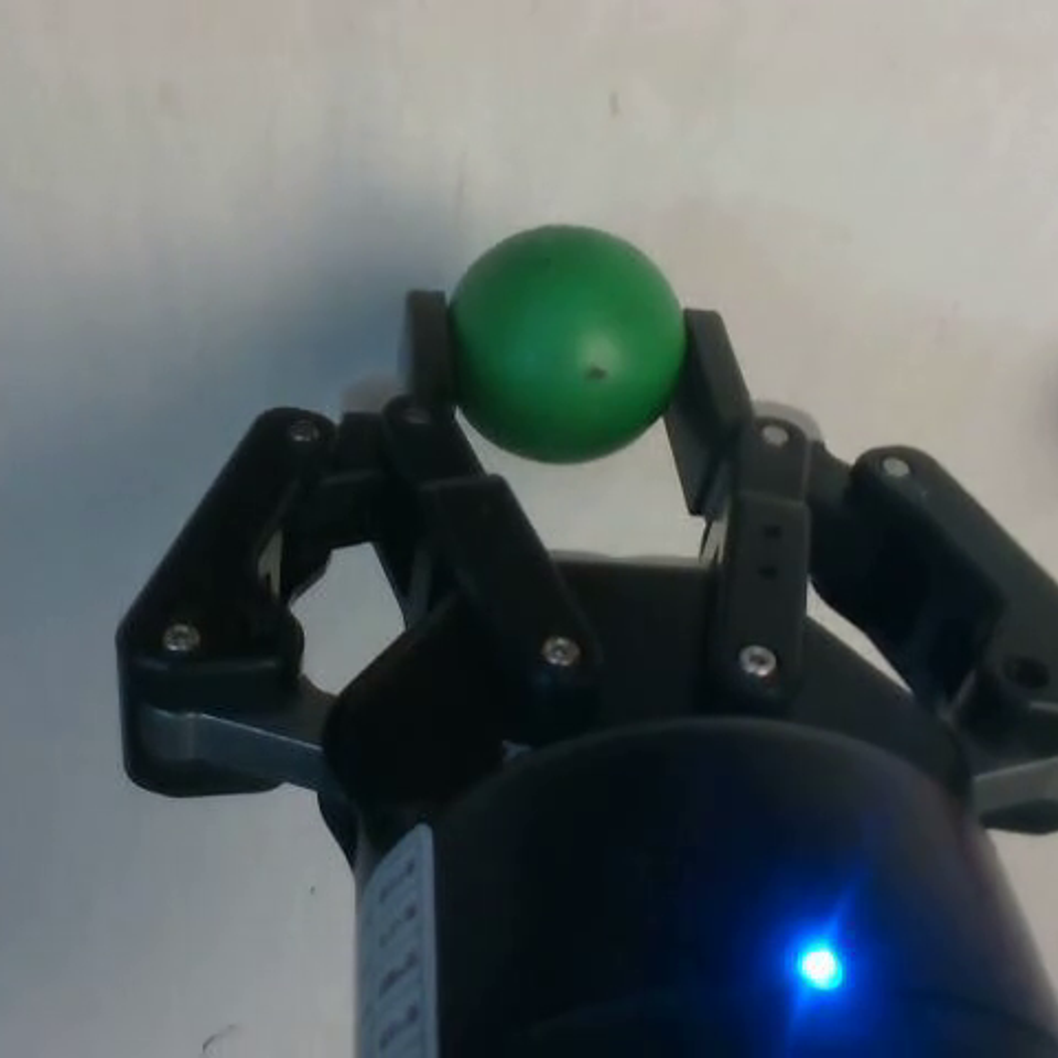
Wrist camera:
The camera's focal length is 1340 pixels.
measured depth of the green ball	20.5cm
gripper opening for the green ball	3.6cm
